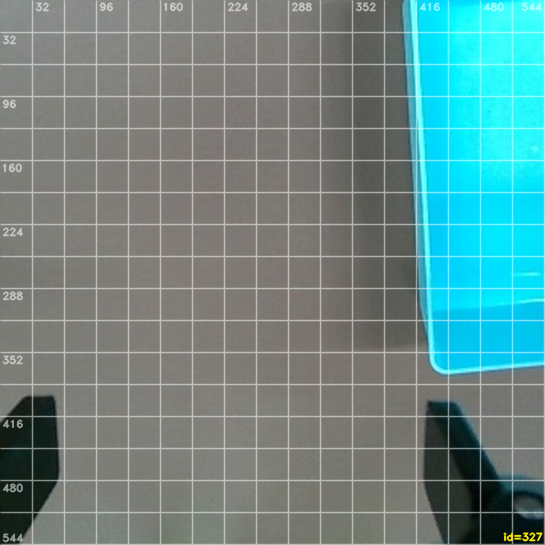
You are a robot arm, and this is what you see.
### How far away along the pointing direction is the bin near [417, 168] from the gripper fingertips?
around 36.7 centimetres

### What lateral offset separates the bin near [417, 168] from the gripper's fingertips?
right 12.3 centimetres

